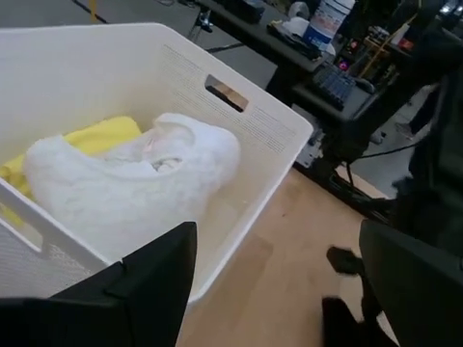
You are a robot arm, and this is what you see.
Q: Judging by the image, which way, down or up, should the yellow cloth seen at (115, 130) go to reach the white cloth seen at (122, 196)?
A: down
Q: For alignment with the gripper, which side of the frame should the white cloth seen at (122, 196) be shifted toward?
A: right
Q: Is the yellow cloth seen at (115, 130) to be moved right or left in the image to line up with the gripper, which stays still?
A: right
Q: If the gripper moves 60 cm straight forward, do its fingertips overshoot the position level with the yellow cloth seen at (115, 130)?
A: yes
